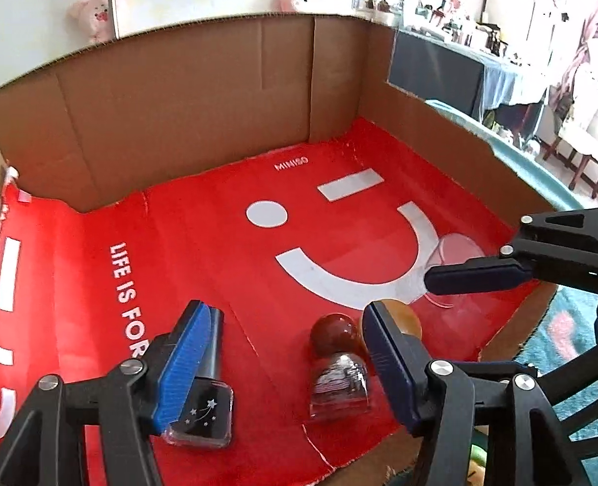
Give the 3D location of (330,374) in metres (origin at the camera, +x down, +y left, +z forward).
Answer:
(0.060, -0.015, 0.130)

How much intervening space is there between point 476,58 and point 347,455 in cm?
130.6

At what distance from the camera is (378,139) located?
0.295 m

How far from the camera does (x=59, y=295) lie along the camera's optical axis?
14.6 centimetres

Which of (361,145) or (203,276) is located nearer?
(203,276)

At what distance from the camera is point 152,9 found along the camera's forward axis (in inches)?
27.88

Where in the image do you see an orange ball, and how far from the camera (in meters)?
(405,314), 0.161 meters

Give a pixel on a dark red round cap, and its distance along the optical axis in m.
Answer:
[334, 334], 0.145 m

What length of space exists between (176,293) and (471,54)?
1356mm

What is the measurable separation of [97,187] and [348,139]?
0.256m

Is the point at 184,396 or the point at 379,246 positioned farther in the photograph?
the point at 379,246

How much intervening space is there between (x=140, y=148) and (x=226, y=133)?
77 mm

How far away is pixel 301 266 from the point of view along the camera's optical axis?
0.656 feet

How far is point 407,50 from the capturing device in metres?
1.053

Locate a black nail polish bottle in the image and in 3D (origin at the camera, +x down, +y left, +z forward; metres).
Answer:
(204, 407), at (0.075, 0.042, 0.118)

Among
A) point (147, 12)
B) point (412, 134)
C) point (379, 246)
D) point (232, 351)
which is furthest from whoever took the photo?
point (147, 12)

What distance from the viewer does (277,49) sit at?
0.705 feet

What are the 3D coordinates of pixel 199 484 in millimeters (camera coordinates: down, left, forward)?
(117, 46, 106)

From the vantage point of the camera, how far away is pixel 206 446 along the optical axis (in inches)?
4.22

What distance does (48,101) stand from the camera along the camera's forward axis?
0.466ft

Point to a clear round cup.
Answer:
(454, 255)
